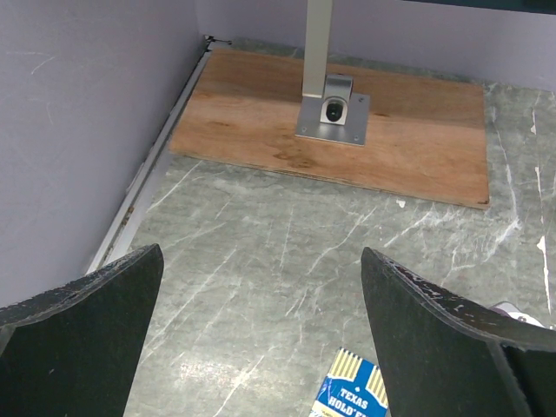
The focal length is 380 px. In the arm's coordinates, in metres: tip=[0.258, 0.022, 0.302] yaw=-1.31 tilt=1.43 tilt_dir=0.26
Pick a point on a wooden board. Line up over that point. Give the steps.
Wooden board: at (420, 160)
Spot straight below the gripper: (266, 369)
Gap right in the image ~ 0.207 m
Gap up in the image ~ 0.267 m
Image right, in the arm's axes = (cos(yaw), sin(yaw)) = (cos(-1.31), sin(-1.31)) = (0.258, -0.966)
Image up, in the arm's axes = (-sin(yaw), cos(yaw)) = (0.966, 0.258)
Move = gap right * image right + gap up * image up = 0.207 * (0.258, -0.966) + 0.267 * (0.966, 0.258) = (0.311, -0.131) m
Target = tip + move = (0.258, 0.022) + (0.311, -0.131) = (0.569, -0.109) m
Distance to move = sqrt(0.311**2 + (-0.131)**2) = 0.337 m
Already lined up (within 0.02 m)? 0.337 >= 0.02, so no
